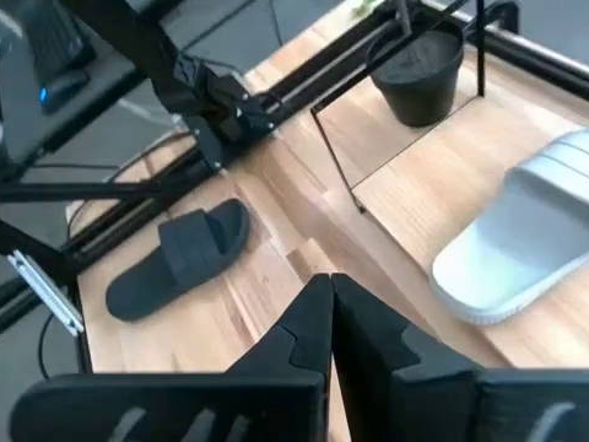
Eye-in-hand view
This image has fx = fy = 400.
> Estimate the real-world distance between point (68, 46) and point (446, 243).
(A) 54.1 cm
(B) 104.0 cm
B
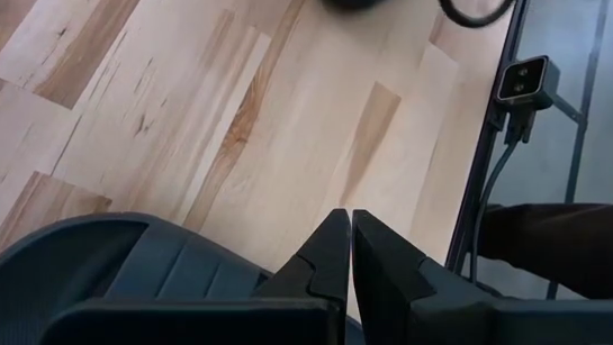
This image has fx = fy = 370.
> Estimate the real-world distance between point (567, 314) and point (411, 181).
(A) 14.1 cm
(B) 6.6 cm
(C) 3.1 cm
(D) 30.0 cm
D
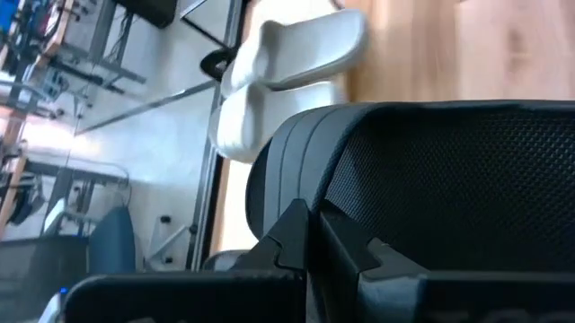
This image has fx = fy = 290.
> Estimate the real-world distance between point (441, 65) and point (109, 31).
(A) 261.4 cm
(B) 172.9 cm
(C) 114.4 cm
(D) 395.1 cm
D
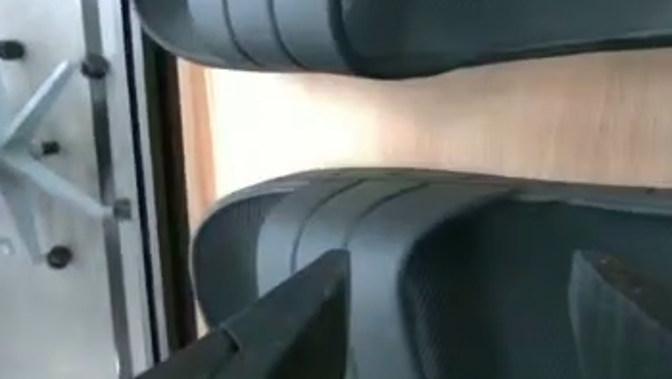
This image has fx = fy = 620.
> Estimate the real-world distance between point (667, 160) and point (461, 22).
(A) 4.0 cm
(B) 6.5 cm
B
